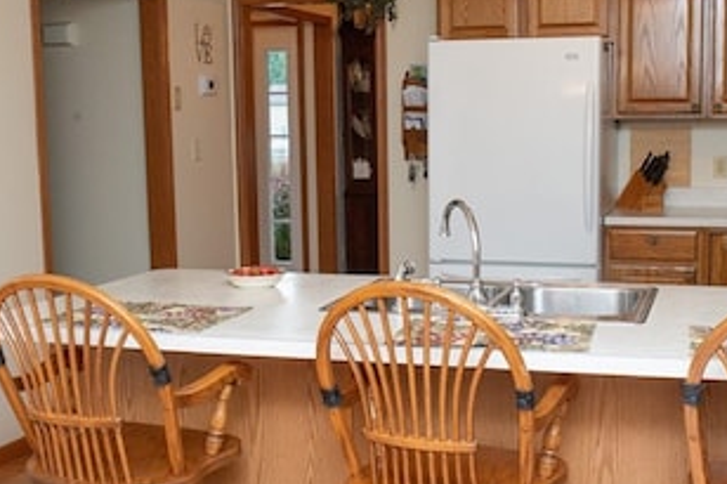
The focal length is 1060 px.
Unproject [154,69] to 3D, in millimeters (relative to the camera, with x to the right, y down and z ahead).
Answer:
(-1009, -835, 5212)

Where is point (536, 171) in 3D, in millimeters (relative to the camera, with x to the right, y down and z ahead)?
(728, -297, 4433)

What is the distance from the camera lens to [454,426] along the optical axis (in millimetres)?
1996

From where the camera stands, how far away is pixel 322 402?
93.2 inches

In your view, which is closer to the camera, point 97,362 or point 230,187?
point 97,362

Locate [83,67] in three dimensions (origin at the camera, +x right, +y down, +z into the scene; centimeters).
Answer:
(-140, -88, 542)

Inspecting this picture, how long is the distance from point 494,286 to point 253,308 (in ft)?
2.21

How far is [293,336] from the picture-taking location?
2.35 metres

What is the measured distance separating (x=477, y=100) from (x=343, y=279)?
1.65 m

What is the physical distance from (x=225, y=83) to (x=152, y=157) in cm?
75

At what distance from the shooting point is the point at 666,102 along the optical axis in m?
4.75

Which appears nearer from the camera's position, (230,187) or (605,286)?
(605,286)

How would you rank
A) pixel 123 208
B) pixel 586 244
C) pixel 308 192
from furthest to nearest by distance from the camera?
pixel 308 192 > pixel 123 208 > pixel 586 244

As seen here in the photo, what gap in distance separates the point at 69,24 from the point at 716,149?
3235 mm

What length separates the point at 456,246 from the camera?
460 cm

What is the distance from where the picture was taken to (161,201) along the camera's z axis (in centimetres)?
526

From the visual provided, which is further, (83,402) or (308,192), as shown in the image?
(308,192)

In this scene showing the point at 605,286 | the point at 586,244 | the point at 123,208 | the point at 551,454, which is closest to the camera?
the point at 551,454

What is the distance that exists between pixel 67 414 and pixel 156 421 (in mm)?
550

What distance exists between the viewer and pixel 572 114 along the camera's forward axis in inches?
172

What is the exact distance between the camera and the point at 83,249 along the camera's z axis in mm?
5602

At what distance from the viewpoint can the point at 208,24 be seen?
5586 mm

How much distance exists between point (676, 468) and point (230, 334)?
1038 millimetres
